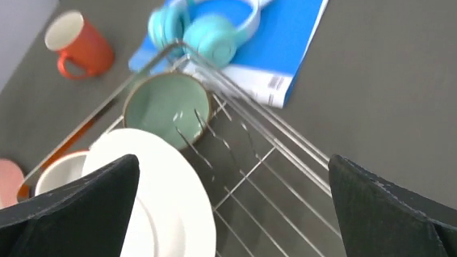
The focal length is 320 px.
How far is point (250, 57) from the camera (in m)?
0.52
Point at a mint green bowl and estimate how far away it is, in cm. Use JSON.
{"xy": [165, 101], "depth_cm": 41.9}
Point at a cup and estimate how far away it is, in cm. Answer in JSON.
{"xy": [72, 36], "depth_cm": 59.1}
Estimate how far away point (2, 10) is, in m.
0.76
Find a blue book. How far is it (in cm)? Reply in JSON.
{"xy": [266, 65], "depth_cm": 50.8}
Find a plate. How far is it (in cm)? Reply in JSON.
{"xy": [172, 195], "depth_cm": 32.4}
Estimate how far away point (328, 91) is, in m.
0.46
